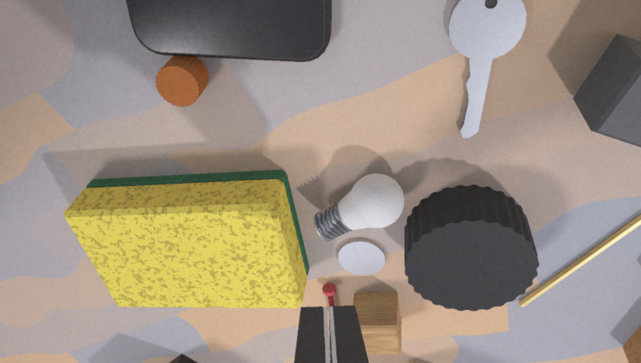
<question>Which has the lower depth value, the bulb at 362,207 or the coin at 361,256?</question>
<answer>The bulb, by the look of it.</answer>
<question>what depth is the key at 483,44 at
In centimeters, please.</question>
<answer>It's 17.1 centimeters away.</answer>
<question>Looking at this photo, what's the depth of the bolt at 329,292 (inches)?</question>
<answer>Depth: 10.0 inches.</answer>
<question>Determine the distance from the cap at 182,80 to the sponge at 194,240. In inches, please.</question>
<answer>That's roughly 2.7 inches.</answer>
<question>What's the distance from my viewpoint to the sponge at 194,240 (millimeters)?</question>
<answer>Its depth is about 215 millimeters.</answer>
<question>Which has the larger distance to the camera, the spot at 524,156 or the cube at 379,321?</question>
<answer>The cube at 379,321 is deeper.</answer>
